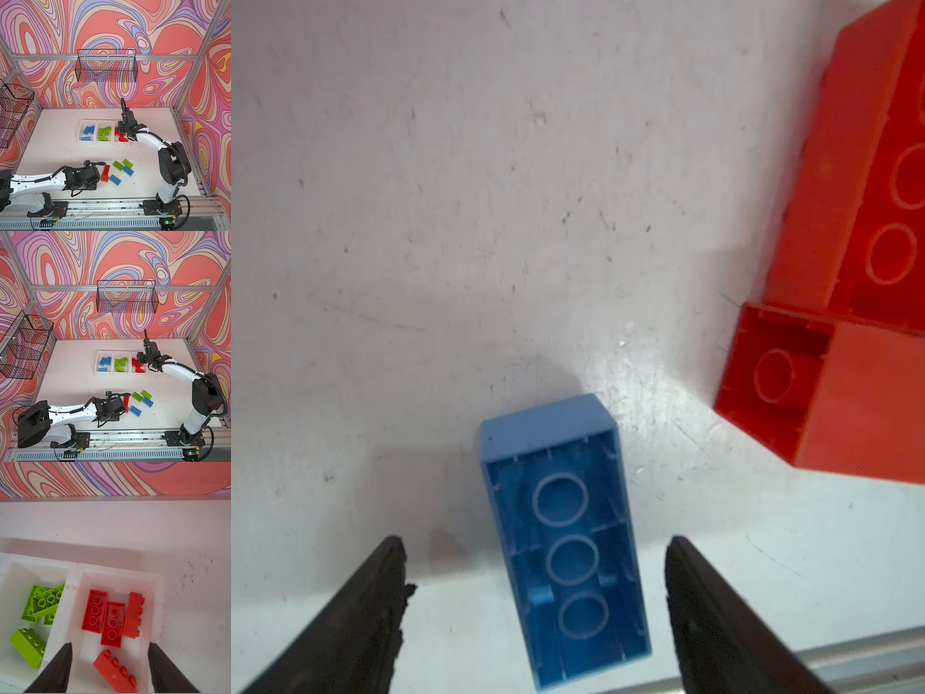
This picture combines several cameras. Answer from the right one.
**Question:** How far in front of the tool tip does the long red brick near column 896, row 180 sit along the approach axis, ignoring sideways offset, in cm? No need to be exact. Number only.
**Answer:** 3

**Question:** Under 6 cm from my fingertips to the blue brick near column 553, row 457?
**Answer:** Yes.

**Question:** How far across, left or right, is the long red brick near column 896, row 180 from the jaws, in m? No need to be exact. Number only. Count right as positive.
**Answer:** 0.09

